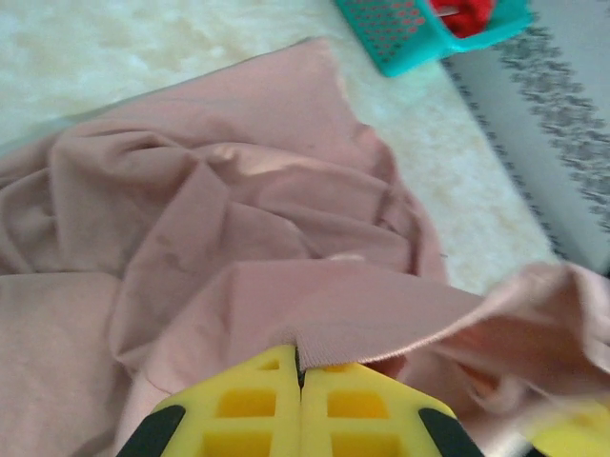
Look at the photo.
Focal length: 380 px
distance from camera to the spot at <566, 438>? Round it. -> 13 cm.
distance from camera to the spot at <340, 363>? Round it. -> 8 cm.
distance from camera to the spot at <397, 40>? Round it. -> 43 cm.
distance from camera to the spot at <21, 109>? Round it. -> 26 cm.
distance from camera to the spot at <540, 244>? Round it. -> 54 cm.
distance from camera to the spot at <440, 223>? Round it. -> 45 cm.
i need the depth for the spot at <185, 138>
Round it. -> 29 cm.
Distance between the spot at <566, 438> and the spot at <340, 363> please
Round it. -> 11 cm.
